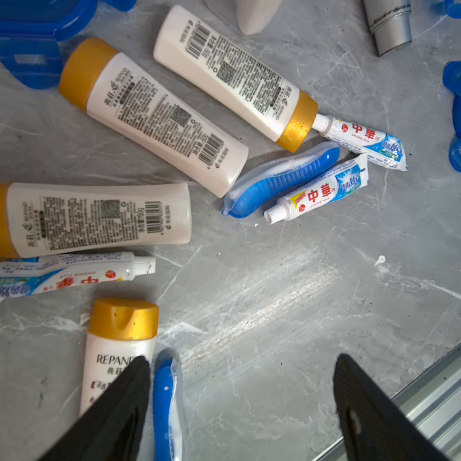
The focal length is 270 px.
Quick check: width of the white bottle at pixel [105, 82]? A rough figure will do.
37 mm wide.

